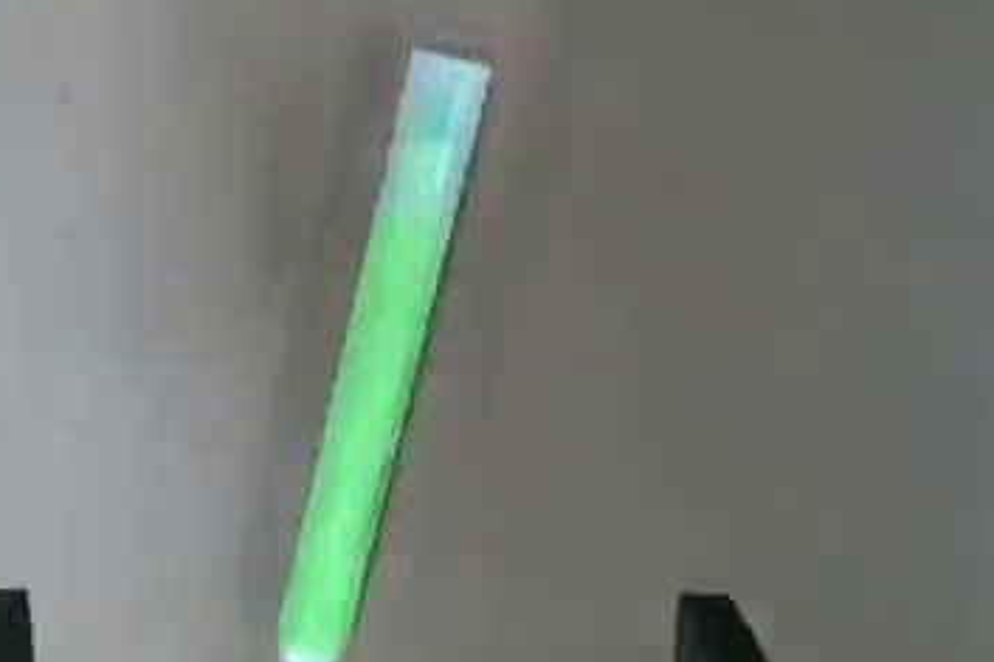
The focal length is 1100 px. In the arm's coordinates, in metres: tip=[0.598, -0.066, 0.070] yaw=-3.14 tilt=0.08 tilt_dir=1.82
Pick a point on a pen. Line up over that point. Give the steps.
Pen: at (375, 364)
Spot straight below the gripper: (376, 442)
Gap right in the picture ≈ 0.000 m
Gap up in the picture ≈ 0.017 m
Picture right, in the arm's axes = (cos(yaw), sin(yaw)) = (cos(-3.14), sin(-3.14)) = (-1.000, -0.002)
Picture up, in the arm's axes = (-sin(yaw), cos(yaw)) = (0.002, -1.000)
Move = gap right · picture right + gap up · picture up = 0.000 · (-1.000, -0.002) + 0.017 · (0.002, -1.000) = (0.000, -0.017) m
Goal = tip + move = (0.598, -0.066) + (0.000, -0.017) = (0.598, -0.083) m
Distance to move = √(0.000² + (-0.017)²) = 0.017 m
Lined up already (within 0.02 m)? 0.017 < 0.02, so yes
